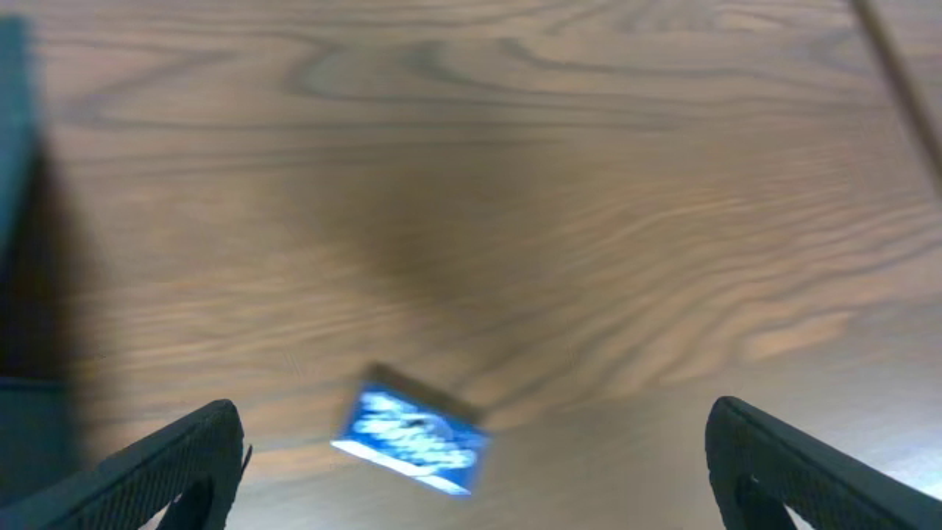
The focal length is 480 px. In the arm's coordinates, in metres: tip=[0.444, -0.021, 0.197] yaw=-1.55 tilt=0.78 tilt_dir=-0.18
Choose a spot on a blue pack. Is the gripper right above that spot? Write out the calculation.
Blue pack: at (401, 435)
Spot straight below the gripper: (401, 431)
Offset right in the picture ≈ 0.000 m
Offset up in the picture ≈ -0.001 m
Picture right, in the arm's axes = (cos(yaw), sin(yaw)) = (cos(-1.55), sin(-1.55)) = (0.021, -1.000)
Picture up, in the arm's axes = (-sin(yaw), cos(yaw)) = (1.000, 0.021)
Move = offset right * picture right + offset up * picture up = 0.000 * (0.021, -1.000) + (-0.001) * (1.000, 0.021) = (-0.001, 0.000) m
New position = tip + move = (0.444, -0.021) + (-0.001, 0.000) = (0.443, -0.021) m
Length of the move = sqrt((-0.001)^2 + 0.000^2) = 0.001 m
Lined up (within 0.02 m)? 0.001 < 0.02, so yes
